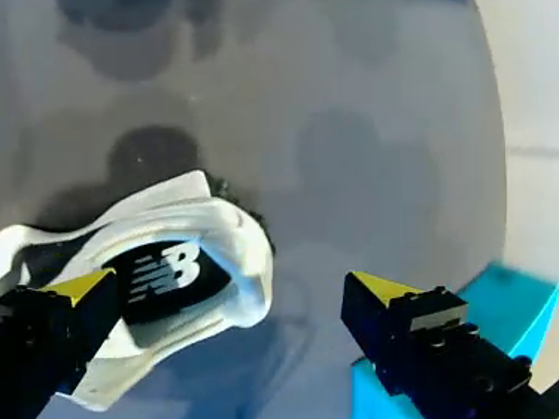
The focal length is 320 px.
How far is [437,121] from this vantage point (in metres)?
0.32

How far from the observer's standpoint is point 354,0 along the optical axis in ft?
0.82

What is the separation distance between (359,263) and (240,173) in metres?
0.15

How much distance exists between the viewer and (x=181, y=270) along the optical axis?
197 mm

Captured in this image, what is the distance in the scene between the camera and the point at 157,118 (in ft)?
0.69

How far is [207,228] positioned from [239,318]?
0.05 meters

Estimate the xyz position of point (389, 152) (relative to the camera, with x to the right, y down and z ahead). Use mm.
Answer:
(111, -53, 296)

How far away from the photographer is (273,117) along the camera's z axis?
243 mm

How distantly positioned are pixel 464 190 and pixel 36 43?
48.1 cm

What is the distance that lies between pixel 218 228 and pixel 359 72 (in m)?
0.20

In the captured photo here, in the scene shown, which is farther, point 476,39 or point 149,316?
point 476,39

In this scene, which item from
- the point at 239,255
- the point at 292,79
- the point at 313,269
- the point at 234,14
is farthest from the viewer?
the point at 313,269

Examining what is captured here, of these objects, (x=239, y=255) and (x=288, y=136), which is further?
(x=288, y=136)

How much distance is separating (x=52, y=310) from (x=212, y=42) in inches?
8.50

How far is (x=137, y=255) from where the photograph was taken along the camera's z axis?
0.621 feet

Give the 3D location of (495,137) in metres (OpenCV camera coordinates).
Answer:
(0.327, -0.089, 0.379)

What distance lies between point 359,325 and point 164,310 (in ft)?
0.45

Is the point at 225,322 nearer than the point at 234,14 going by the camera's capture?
Yes

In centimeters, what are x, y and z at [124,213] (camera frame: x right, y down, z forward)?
(-10.5, 0.6, 19.7)

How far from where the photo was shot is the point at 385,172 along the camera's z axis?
298mm

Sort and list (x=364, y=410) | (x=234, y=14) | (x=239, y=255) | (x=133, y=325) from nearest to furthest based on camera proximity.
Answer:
(x=239, y=255) → (x=133, y=325) → (x=234, y=14) → (x=364, y=410)

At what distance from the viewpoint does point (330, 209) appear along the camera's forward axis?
0.922ft

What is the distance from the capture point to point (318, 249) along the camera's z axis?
0.28 meters
